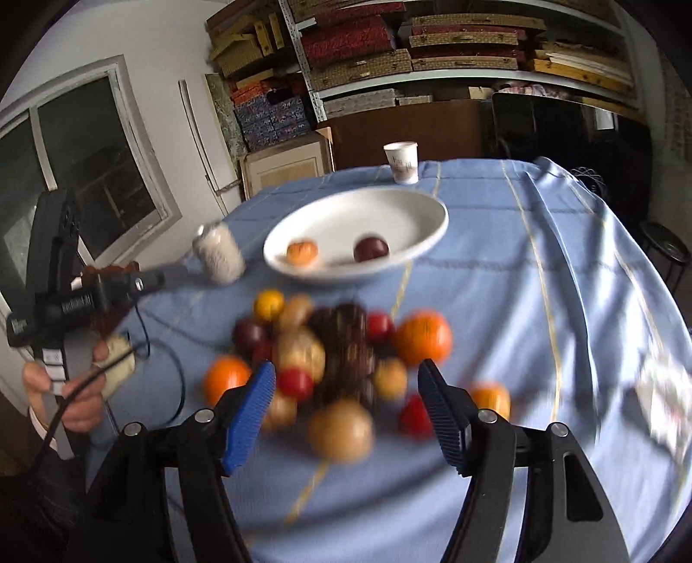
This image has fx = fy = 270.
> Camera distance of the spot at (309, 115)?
130.9cm.
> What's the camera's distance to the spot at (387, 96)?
109.7cm.
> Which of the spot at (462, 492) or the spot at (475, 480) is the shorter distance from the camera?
The spot at (475, 480).
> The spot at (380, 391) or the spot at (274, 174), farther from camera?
The spot at (274, 174).
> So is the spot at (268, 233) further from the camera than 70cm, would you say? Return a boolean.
False
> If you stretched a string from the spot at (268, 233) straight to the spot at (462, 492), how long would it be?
50.2cm.
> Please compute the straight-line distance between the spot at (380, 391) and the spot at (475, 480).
13.2cm.
